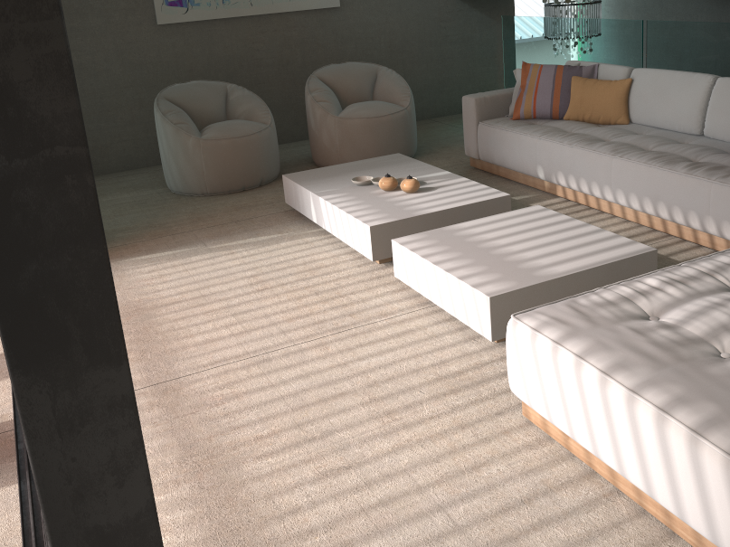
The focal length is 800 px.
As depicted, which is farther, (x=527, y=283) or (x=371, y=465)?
(x=527, y=283)

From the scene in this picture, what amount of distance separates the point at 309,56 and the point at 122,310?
4.13m

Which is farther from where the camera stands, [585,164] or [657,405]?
[585,164]

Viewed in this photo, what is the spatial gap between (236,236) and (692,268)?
298cm

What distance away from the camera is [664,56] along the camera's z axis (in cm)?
626

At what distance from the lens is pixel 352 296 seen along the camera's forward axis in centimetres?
403

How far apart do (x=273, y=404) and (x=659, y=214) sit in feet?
8.15

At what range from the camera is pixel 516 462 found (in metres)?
2.62

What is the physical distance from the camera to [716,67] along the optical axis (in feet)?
19.1

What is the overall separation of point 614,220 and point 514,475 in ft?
8.47

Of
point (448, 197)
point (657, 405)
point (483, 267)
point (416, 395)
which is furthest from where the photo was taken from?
point (448, 197)

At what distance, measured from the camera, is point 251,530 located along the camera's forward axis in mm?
2456

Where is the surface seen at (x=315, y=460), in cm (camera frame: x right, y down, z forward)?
(-16, 62, 275)

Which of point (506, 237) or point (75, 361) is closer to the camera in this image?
point (75, 361)

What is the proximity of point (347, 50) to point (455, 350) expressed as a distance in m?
4.98

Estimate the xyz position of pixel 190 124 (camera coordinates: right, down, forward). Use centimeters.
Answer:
(-132, -113, 604)

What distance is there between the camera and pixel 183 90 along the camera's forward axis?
6327 mm

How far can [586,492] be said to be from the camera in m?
2.45

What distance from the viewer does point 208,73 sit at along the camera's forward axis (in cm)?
718

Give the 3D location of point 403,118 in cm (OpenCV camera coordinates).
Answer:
(32, -126, 642)

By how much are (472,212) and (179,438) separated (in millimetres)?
2188

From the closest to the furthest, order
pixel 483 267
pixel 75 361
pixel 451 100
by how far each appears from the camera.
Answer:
pixel 75 361 → pixel 483 267 → pixel 451 100

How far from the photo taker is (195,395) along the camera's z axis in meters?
3.24
